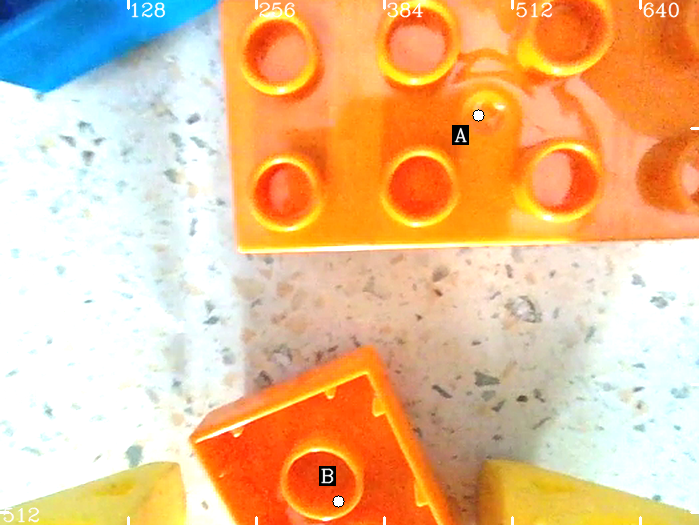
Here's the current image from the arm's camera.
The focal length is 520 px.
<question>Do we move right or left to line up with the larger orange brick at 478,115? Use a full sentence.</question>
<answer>Aligning the TCP with the larger orange brick at 478,115 requires a shift to the right.</answer>
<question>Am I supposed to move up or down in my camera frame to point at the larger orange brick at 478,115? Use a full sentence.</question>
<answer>For the jaws to point directly at the larger orange brick at 478,115, the camera frame direction is up.</answer>
